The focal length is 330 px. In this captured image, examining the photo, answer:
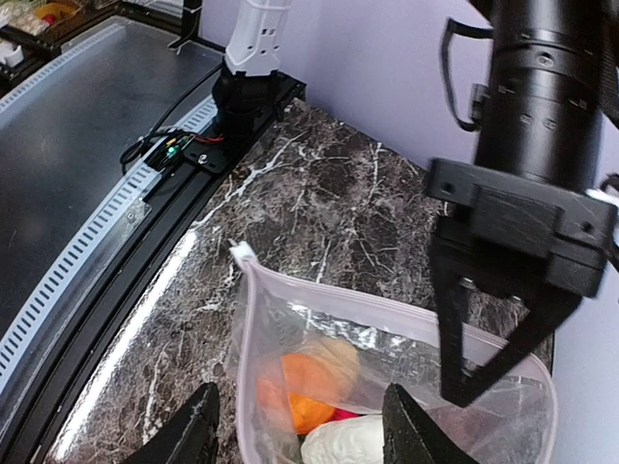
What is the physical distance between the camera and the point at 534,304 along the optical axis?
0.100 m

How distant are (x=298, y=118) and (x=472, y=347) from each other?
540 mm

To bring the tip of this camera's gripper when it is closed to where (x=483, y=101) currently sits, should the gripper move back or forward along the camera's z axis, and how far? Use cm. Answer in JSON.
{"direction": "forward", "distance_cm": 2.6}

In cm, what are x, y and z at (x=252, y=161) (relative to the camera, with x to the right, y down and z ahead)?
(-7.5, -11.2, 51.4)

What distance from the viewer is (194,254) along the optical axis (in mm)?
415

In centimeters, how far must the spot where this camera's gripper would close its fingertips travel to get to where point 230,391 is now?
29.9

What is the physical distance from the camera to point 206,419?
0.078 metres

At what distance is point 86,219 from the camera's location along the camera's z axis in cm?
38.7

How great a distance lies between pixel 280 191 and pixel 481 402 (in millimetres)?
413

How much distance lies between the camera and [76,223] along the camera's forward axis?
1.248 ft

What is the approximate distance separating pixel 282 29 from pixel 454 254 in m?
0.354

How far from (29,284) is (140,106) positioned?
13.58 inches

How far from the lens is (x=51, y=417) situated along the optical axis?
26.5cm

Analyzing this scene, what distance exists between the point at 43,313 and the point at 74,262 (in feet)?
0.261

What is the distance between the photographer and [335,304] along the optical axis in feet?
0.476

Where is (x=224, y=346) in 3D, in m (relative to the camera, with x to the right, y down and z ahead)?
(-0.090, 0.136, 0.372)

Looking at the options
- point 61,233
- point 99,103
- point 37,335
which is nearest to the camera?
point 37,335

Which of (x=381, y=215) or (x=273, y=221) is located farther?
(x=381, y=215)

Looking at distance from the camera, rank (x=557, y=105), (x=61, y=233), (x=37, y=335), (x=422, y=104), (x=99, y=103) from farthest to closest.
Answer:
(x=422, y=104) > (x=99, y=103) > (x=61, y=233) > (x=37, y=335) > (x=557, y=105)

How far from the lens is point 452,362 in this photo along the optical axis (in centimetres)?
13.1

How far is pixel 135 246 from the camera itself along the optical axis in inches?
15.73

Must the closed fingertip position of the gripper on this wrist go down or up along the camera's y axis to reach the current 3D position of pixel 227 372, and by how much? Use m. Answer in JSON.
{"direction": "down", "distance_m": 0.112}

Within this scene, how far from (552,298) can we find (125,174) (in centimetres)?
50.1

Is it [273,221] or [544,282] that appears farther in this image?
[273,221]

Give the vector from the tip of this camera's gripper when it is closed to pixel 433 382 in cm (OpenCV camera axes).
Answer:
(6.8, 2.4, 5.4)

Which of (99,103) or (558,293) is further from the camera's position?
(99,103)

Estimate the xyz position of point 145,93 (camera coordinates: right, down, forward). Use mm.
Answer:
(-281, -253, 521)
